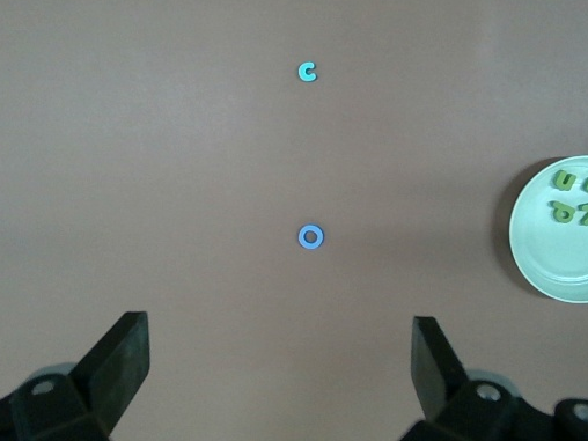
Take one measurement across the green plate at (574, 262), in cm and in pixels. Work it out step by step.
True size ~ 19.8 cm
Edge pixels: (583, 156), (583, 302)
Size in the image = 302 - 156 = 146 px
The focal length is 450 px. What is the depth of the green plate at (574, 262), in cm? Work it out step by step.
Distance = focal length * true size / size in the image = 450 * 19.8 / 146 = 61.0 cm
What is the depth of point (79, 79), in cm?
60.0
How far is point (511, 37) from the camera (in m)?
0.60
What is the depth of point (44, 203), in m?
0.61
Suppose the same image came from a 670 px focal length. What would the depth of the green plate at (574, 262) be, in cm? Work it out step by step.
Distance = focal length * true size / size in the image = 670 * 19.8 / 146 = 90.9 cm
